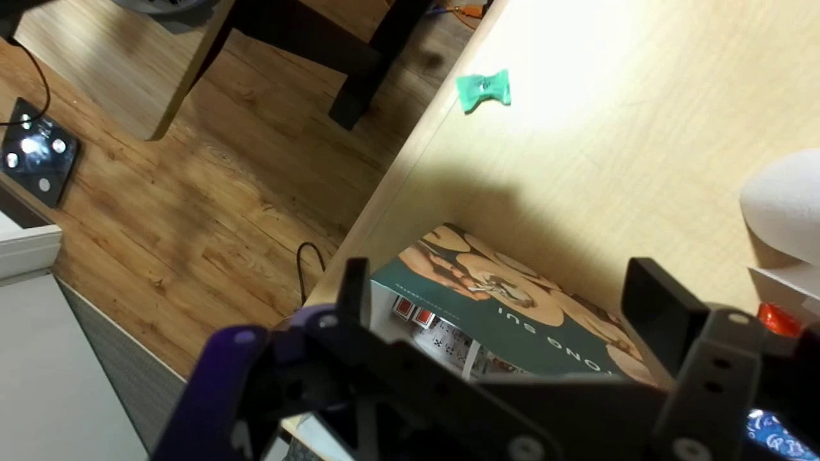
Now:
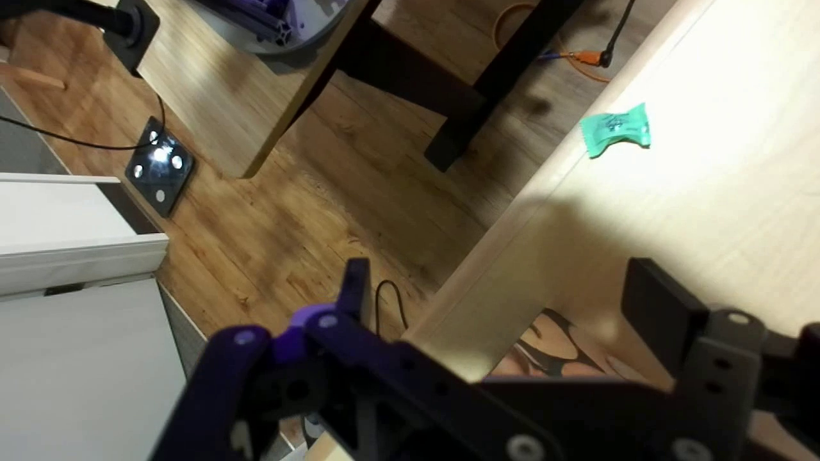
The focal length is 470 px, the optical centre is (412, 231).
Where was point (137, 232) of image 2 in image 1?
[23, 226]
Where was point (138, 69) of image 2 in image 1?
[16, 37]
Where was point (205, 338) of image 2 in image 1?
[121, 328]
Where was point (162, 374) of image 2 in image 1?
[77, 371]
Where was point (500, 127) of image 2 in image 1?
[398, 83]
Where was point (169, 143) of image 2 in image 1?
[46, 125]
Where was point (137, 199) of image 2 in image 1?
[16, 191]
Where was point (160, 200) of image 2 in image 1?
[45, 189]
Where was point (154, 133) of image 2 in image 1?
[25, 116]
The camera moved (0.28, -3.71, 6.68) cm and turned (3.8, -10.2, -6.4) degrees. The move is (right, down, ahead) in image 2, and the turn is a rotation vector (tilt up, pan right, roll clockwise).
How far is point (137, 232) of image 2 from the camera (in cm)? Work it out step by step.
Same point in image 1: (23, 226)
Lens distortion: small
Corrected for the turn = (23, 226) rotated by (-3.8, 10.2, 6.4) degrees = (148, 222)
Shift in x = 148 - 137 = 11 px
Pixels from centre = 148 - 412 = -264 px
Depth = (focal length * move right - pixels from centre * move ahead) / shift = (470 * 0.28 - (-264) * 6.68) / 11 = (131.6 - (-1763.52)) / 11 = 1895.12 / 11 = 172.3 cm
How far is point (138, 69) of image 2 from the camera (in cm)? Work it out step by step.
Same point in image 1: (16, 37)
Lens distortion: small
Corrected for the turn = (16, 37) rotated by (-3.8, 10.2, 6.4) degrees = (167, 60)
Shift in x = 167 - 138 = 29 px
Pixels from centre = 167 - 412 = -245 px
Depth = (focal length * move right - pixels from centre * move ahead) / shift = (470 * 0.28 - (-245) * 6.68) / 29 = (131.6 - (-1636.6)) / 29 = 1768.2 / 29 = 61.0 cm
